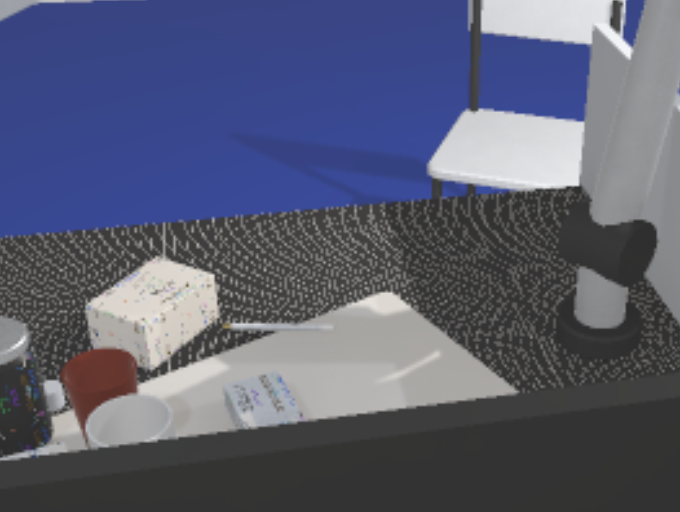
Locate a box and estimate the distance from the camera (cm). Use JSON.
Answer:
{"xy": [153, 311], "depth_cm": 133.3}

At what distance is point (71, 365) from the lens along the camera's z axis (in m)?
1.180

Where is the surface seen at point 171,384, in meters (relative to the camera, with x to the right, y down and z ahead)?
(-0.199, 0.154, 1.312)

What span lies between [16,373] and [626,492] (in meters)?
0.759

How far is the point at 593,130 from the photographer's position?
1.641m

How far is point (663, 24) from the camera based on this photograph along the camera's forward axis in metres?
1.170

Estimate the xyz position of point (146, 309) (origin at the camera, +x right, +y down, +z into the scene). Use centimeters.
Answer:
(-23.4, 6.5, 133.8)

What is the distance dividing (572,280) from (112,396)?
0.663 m

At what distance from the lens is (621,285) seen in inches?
49.55

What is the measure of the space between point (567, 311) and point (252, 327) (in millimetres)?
407

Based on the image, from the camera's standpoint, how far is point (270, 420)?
1.193 m

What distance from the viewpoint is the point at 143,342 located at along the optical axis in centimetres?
132.3

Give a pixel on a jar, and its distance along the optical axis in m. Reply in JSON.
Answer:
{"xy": [1, 386], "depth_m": 1.150}

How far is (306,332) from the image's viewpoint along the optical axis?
139.3 centimetres

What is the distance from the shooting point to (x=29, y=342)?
1.180m
